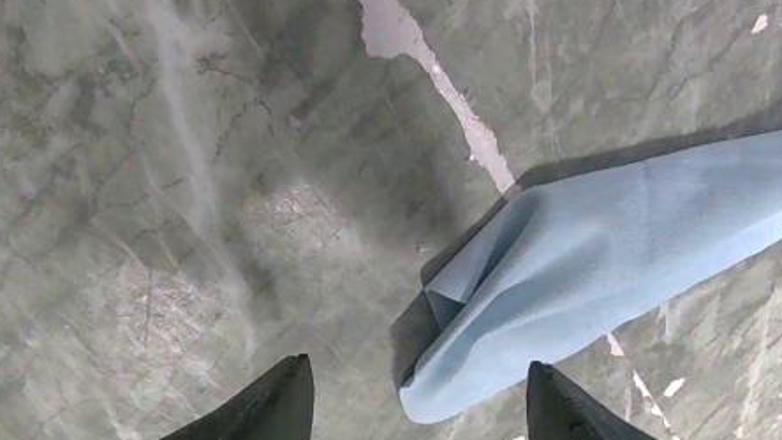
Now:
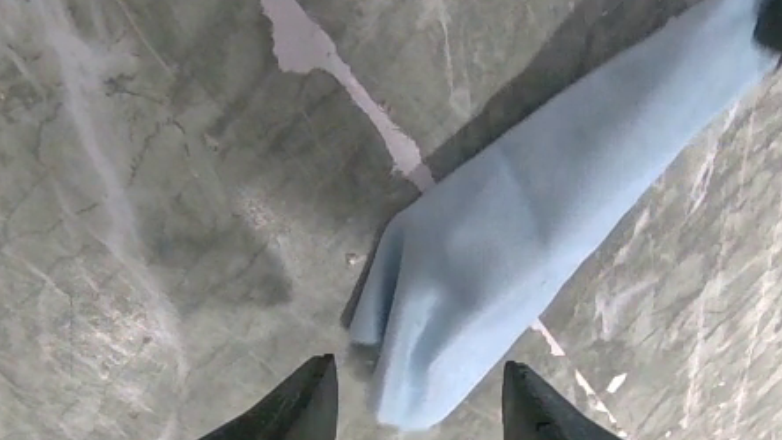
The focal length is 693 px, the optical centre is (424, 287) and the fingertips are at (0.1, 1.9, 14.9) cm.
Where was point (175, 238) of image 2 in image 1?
[253, 217]
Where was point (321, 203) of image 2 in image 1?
[396, 189]
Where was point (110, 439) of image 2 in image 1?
[176, 410]
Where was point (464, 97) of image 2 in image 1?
[545, 90]
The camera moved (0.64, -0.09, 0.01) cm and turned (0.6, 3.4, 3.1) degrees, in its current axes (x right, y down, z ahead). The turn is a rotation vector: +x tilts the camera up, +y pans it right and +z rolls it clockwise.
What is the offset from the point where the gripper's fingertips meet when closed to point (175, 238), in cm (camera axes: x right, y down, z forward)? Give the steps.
Match in image 1: (253, 217)
Lens distortion: small
With the camera's turn undone = (253, 217) rotated by (-0.6, -3.4, -3.1) degrees = (205, 234)
Shift in x = 205 - 175 = 30 px
Pixels from centre = 205 - 424 = -219 px
Depth = (focal length * move right - pixels from centre * move ahead) / shift = (693 * 0.64 - (-219) * 0.01) / 30 = (443.52 - (-2.19)) / 30 = 445.71 / 30 = 14.9 cm
Right of the camera = (x - centre x) * depth / focal length = (175 - 424) * 14.9 / 693 = -5.4 cm
Down from the camera = (y - centre y) * depth / focal length = (238 - 287) * 14.9 / 693 = -1.1 cm
Offset = (right, down, depth) - fingertips = (-5.4, -1.1, 14.9) - (0.1, 1.9, 14.9) = (-5.5, -3.0, 0.0) cm
Between the fingers? no
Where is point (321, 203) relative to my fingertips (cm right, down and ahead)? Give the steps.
Match in image 1: (396, 189)
Lens distortion: small
With the camera's turn undone = (396, 189) rotated by (-0.6, -3.4, -3.1) degrees = (350, 199)
Shift in x = 350 - 321 = 29 px
Pixels from centre = 350 - 424 = -74 px
Depth = (focal length * move right - pixels from centre * move ahead) / shift = (693 * 0.64 - (-74) * 0.01) / 29 = (443.52 - (-0.74)) / 29 = 444.26 / 29 = 15.3 cm
Right of the camera = (x - centre x) * depth / focal length = (321 - 424) * 15.3 / 693 = -2.3 cm
Down from the camera = (y - centre y) * depth / focal length = (203 - 287) * 15.3 / 693 = -1.9 cm
Offset = (right, down, depth) - fingertips = (-2.3, -1.9, 15.3) - (0.1, 1.9, 14.9) = (-2.4, -3.8, 0.4) cm
Between the fingers? no
